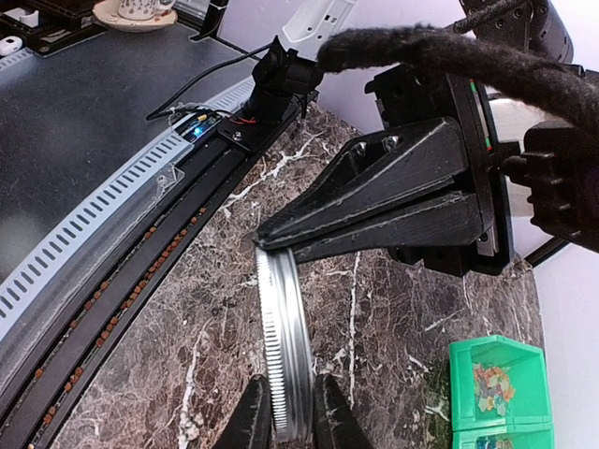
Tell me how far into the scene the spot at (183, 21) sits, measured from the camera. Use mm. A rough figure will do.
=> Around 635 mm.
What's nearer the camera in this picture, the spot at (256, 37) or the spot at (390, 435)?
=> The spot at (390, 435) is nearer.
the depth at the spot at (198, 243), in mm? A rough figure will do.
=> It's about 341 mm away.
The spot at (92, 25) — depth, in mm? A rough figure will do.
=> Depth: 485 mm.
How far apart are the spot at (256, 37) and the spot at (285, 233) in real space, point to point, in mm? A rough figure will do.
=> Estimated: 680 mm.
depth of the spot at (206, 295)
Use mm. A rough figure will do.
=> The spot at (206, 295) sits about 310 mm away.
Report the depth value at the spot at (285, 233). Use mm. A rough figure will do.
=> About 103 mm from the camera.
How far is it from the spot at (198, 243) over to the spot at (206, 295), in mm? A rough figure will do.
=> Roughly 61 mm in a straight line.
